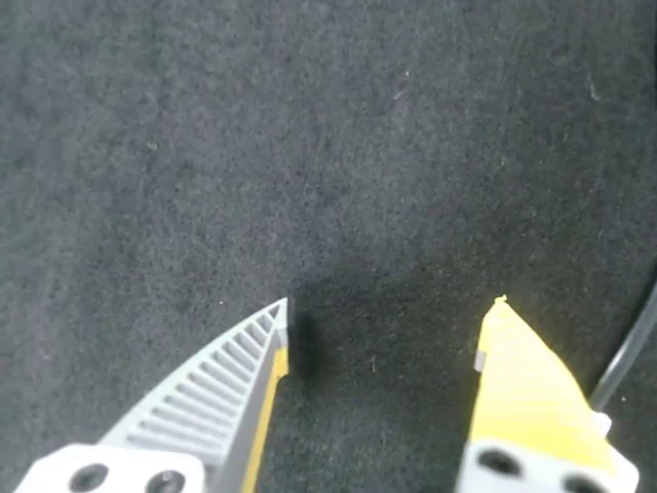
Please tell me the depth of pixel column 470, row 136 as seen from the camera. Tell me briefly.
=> The depth is 5.3 in.
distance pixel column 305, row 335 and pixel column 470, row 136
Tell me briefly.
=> 2.9 in
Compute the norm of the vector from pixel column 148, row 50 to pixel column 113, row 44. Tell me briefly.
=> I get 0.4 in.
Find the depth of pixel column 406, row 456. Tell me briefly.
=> Around 5.4 in.
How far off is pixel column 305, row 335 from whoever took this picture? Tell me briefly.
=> The depth is 5.3 in.
